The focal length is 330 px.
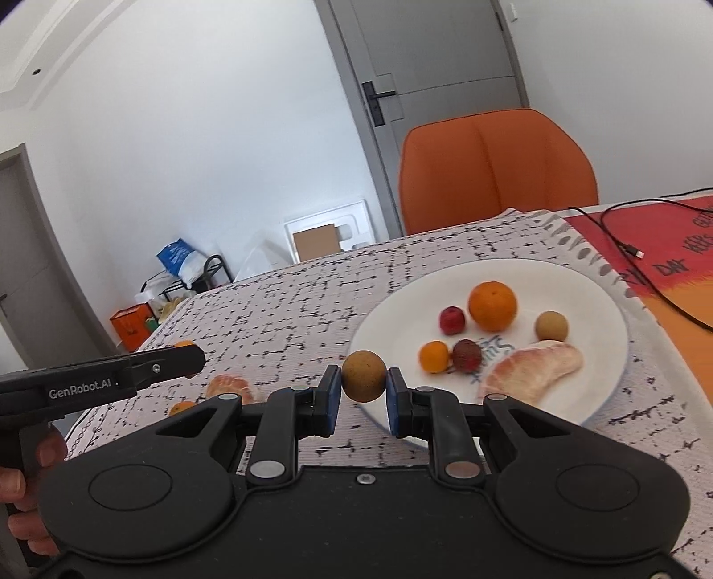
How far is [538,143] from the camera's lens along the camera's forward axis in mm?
623

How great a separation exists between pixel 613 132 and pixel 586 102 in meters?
0.17

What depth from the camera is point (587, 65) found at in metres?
0.69

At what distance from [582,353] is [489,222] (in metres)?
0.30

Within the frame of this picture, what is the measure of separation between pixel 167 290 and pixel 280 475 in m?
2.19

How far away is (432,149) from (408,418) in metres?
0.68

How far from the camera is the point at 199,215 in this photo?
1757 mm

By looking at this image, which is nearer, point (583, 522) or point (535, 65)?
point (583, 522)

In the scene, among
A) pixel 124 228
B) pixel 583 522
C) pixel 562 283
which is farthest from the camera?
pixel 124 228

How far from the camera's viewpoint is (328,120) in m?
1.46

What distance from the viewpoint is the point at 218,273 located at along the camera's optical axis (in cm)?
184.1

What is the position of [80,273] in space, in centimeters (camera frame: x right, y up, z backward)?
(-225.3, 17.5, -190.6)

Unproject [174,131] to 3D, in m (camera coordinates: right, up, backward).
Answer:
(-1.097, 0.943, -1.507)

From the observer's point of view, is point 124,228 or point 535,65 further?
point 124,228

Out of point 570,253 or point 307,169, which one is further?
point 307,169

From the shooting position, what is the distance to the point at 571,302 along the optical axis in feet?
0.74

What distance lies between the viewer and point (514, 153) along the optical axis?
65.2cm

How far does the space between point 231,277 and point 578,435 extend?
6.740 feet

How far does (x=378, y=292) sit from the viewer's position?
379 millimetres

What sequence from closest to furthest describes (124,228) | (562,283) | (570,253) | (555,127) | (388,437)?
(388,437) < (562,283) < (570,253) < (555,127) < (124,228)

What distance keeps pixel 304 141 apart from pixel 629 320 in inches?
63.67

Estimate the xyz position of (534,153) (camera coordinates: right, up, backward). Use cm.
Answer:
(38.4, 32.1, -63.3)

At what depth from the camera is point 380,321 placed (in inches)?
10.72
